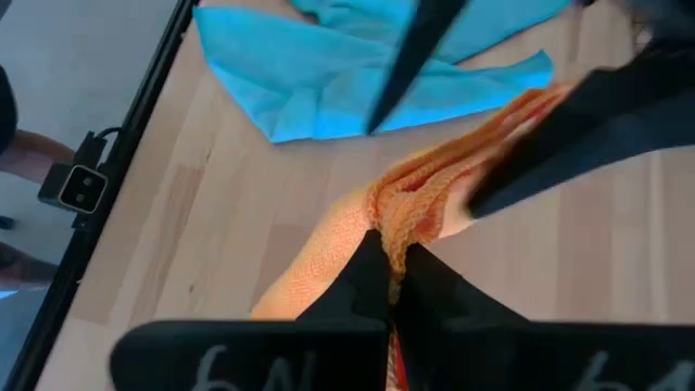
### Let me know the depth of the spot at (412, 126). Give it in centimeters. Number only.
39.2

### Estimate the camera's range to the spot at (245, 196). Give it in centimeters. Number only.
38.4

### Estimate the distance between the camera and the spot at (159, 250). Give it in centimeters. Number only.
37.3

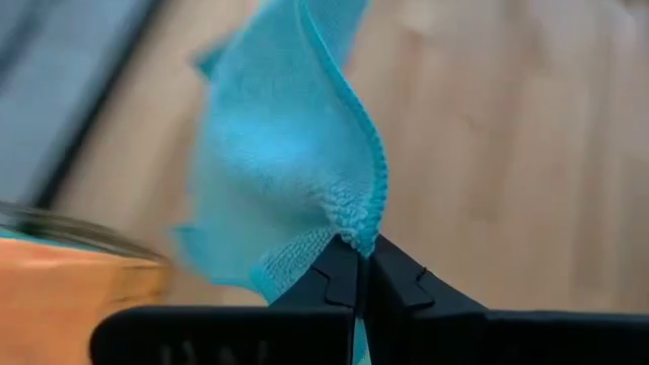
### Let me know the depth of the spot at (73, 251). Give it in centimeters. Number only.
33.2

### Estimate the camera's range to the spot at (65, 47). Give it in centimeters. Number only.
46.3

### Estimate the distance between the camera and the spot at (21, 303). Give it in centimeters. Number only.
29.9

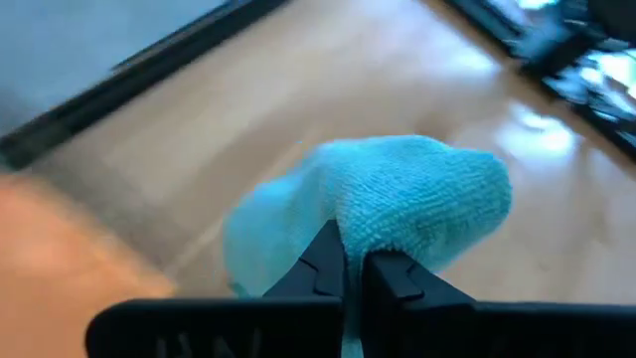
### Let me know the depth of the spot at (328, 287). Give it in centimeters. Number only.
6.3

### Estimate the camera's range to the spot at (95, 267). Give it in centimeters. Number only.
22.5

### Estimate the distance between the camera and the spot at (21, 96). Give it in centimeters. Number only.
28.4

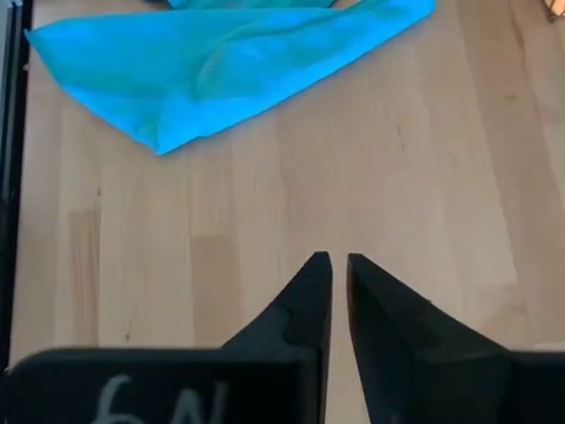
### Let me know the depth of the spot at (33, 206). Give it in centimeters. Number only.
40.9

### Estimate the camera's range to the spot at (450, 239). Give it in centimeters. Number only.
32.0

### Estimate the distance between the camera and the spot at (197, 257). Give it in centimeters. Number only.
36.1

